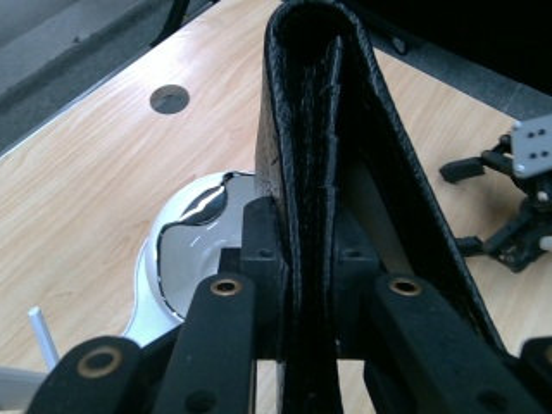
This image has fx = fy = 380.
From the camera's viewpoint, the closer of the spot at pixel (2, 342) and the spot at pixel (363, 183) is the spot at pixel (363, 183).
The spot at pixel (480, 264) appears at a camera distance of 0.38 m.
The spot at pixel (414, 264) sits 0.10 m from the camera.
